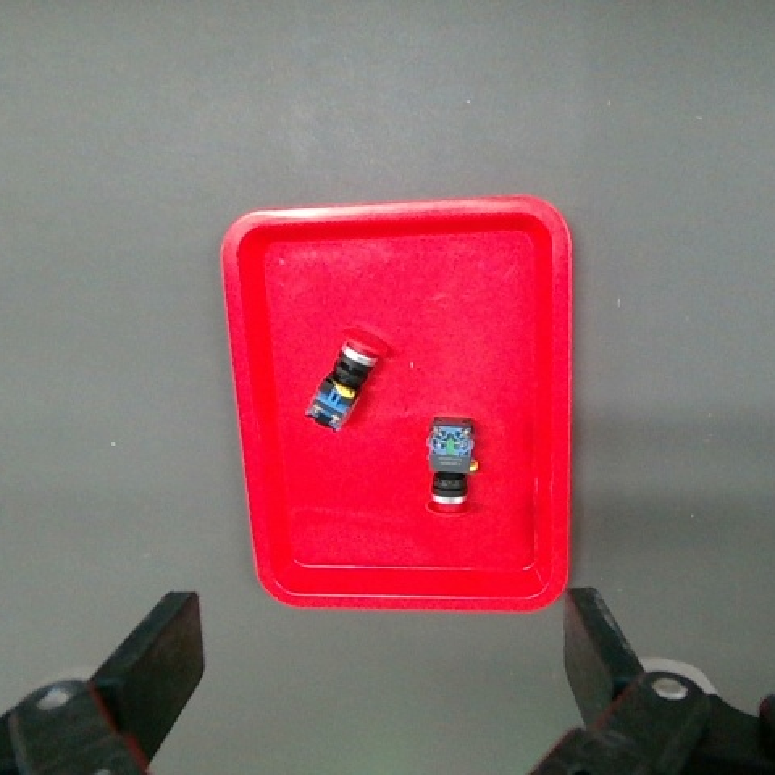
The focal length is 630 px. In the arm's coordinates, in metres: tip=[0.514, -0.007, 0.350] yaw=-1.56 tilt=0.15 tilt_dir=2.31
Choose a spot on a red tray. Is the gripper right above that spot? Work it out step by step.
Red tray: pixel (457, 283)
Going straight down, the gripper lands at: (462, 388)
Offset right in the image: about -0.003 m
Offset up in the image: about 0.084 m
Image right, in the arm's axes = (cos(yaw), sin(yaw)) = (cos(-1.56), sin(-1.56)) = (0.011, -1.000)
Image up, in the arm's axes = (-sin(yaw), cos(yaw)) = (1.000, 0.011)
Move = offset right * image right + offset up * image up = -0.003 * (0.011, -1.000) + 0.084 * (1.000, 0.011) = (0.084, 0.004) m
Goal = tip + move = (0.514, -0.007) + (0.084, 0.004) = (0.598, -0.003) m
Length of the move = sqrt(0.084^2 + 0.004^2) = 0.084 m
Lined up (within 0.02 m)? 0.084 >= 0.02, so no
